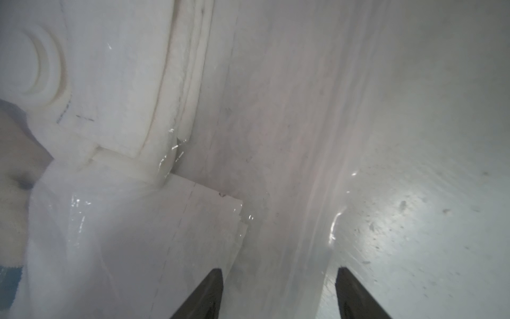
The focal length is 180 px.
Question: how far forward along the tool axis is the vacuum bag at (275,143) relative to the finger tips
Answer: 5.3cm.

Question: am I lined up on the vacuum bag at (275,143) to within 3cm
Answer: Nope.

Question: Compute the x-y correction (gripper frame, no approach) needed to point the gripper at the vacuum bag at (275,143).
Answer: Right: 0.7cm and up: 4.6cm.

